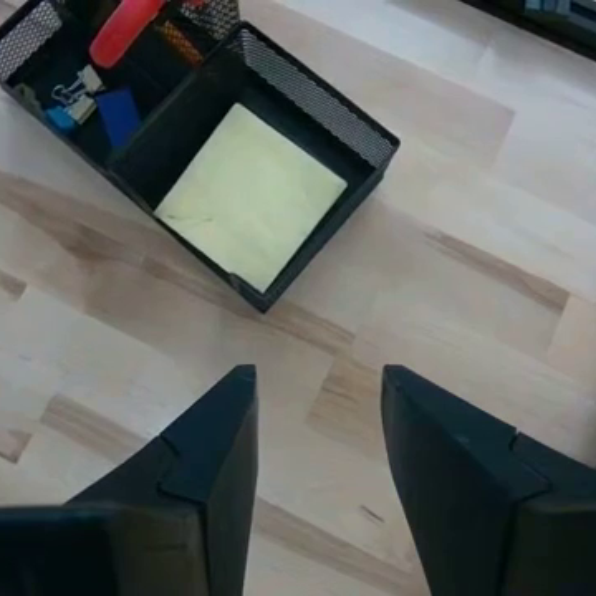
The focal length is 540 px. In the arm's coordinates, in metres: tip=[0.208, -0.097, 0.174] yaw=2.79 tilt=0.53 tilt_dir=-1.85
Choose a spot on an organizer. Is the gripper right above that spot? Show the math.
Organizer: pixel (204, 65)
Going straight down, the gripper lands at: (313, 387)
Gap right in the picture ≈ -0.056 m
Gap up in the picture ≈ 0.163 m
Picture right, in the arm's axes = (cos(yaw), sin(yaw)) = (cos(2.79), sin(2.79)) = (-0.939, 0.344)
Picture up, in the arm's axes = (-sin(yaw), cos(yaw)) = (-0.344, -0.939)
Move = gap right × picture right + gap up × picture up = -0.056 × (-0.939, 0.344) + 0.163 × (-0.344, -0.939) = (-0.003, -0.172) m
Goal = tip + move = (0.208, -0.097) + (-0.003, -0.172) = (0.205, -0.269) m
Distance to move = √((-0.003)² + (-0.172)²) = 0.172 m
Lined up (within 0.02 m)? 0.172 ≥ 0.02, so no
